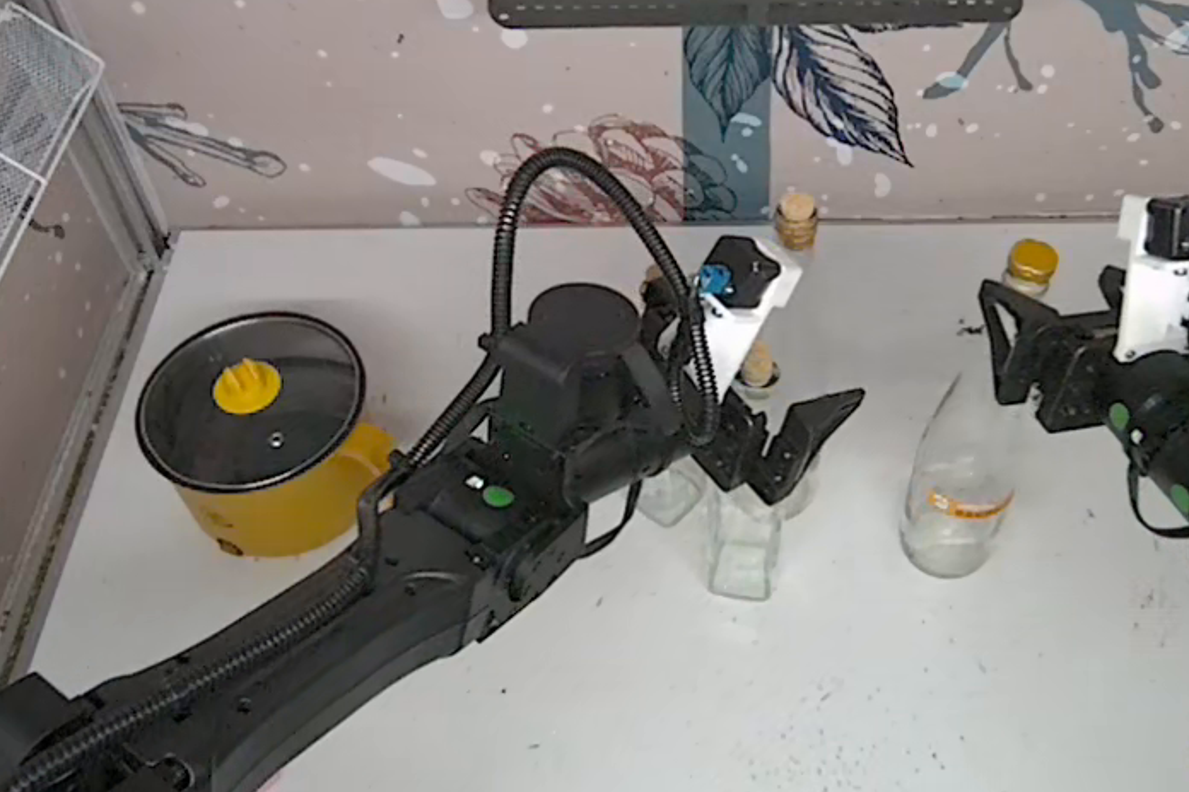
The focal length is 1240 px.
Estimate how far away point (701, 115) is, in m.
1.182
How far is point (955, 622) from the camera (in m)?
0.969
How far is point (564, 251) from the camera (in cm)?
126.0
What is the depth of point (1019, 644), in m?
0.952
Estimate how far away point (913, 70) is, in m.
1.146
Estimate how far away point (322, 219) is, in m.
1.269
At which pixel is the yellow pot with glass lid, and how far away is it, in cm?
(258, 430), 92.4 cm
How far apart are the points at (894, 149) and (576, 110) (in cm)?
31.4
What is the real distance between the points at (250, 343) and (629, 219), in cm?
48.6
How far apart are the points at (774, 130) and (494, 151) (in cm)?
27.4
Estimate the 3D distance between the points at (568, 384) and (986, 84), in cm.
70.8
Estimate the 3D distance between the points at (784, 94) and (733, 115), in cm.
5.2
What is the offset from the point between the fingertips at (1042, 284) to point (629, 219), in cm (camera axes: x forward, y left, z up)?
-14.2, 25.5, 2.8
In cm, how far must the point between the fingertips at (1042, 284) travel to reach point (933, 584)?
31.2
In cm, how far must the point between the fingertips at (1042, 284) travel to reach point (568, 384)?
34.4
